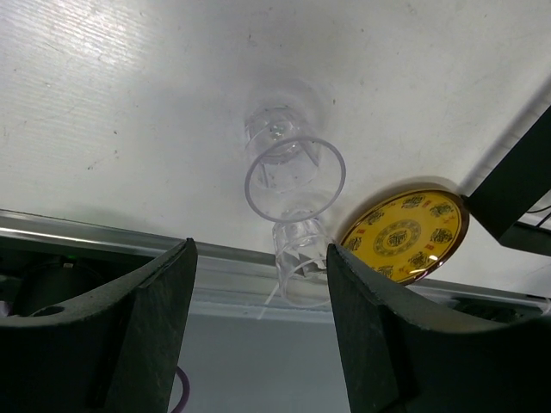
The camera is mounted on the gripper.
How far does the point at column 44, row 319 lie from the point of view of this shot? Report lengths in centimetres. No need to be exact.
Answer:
6
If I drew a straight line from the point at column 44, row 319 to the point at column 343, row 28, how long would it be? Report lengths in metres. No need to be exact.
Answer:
0.23
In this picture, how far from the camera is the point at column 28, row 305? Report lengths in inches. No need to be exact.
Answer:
10
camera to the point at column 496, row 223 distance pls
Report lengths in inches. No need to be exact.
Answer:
12
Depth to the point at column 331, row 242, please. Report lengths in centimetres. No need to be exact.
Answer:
34
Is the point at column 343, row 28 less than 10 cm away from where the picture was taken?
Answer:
no
